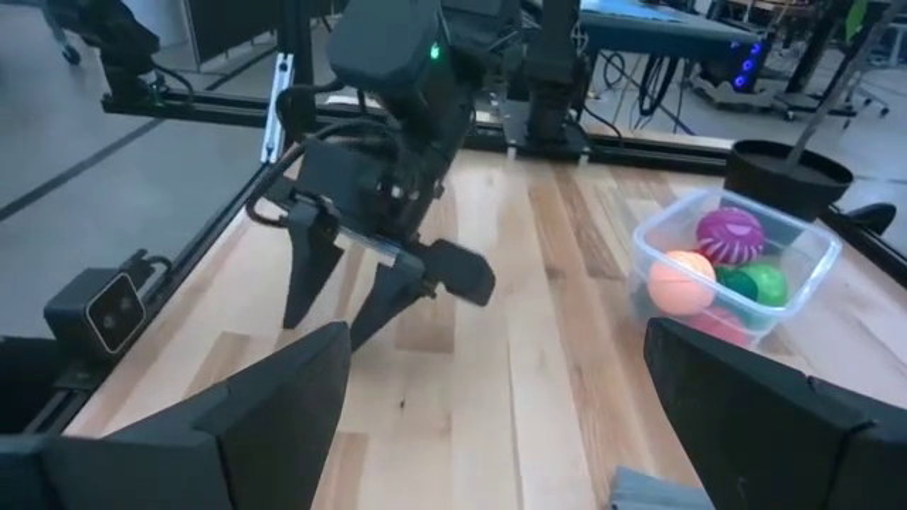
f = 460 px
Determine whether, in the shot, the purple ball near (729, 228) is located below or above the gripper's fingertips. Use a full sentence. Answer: The purple ball near (729, 228) appears above the gripper's fingertips in the shot.
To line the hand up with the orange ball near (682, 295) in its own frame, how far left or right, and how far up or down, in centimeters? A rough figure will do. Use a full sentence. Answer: The gripper should go 16 centimeters to the right and 9 centimeters down.
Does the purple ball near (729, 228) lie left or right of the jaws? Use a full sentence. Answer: To grasp the purple ball near (729, 228), the jaws have to slide right.
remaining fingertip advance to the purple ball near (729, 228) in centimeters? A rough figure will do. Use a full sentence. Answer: Looking down the gripper's axis, the fingertips are behind the purple ball near (729, 228) by 30 centimeters.
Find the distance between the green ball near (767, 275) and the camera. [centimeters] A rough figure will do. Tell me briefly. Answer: The depth of the green ball near (767, 275) is 40 centimeters.
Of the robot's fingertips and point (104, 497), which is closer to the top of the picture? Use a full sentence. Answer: The robot's fingertips are closer to the top edge than point (104, 497).
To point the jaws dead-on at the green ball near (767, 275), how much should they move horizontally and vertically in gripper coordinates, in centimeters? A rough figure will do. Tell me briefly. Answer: It's 26 centimeters to the right and 10 centimeters down.
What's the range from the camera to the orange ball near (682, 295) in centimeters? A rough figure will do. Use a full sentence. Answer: Seen from the camera, the orange ball near (682, 295) lies at a depth of 34 centimeters.
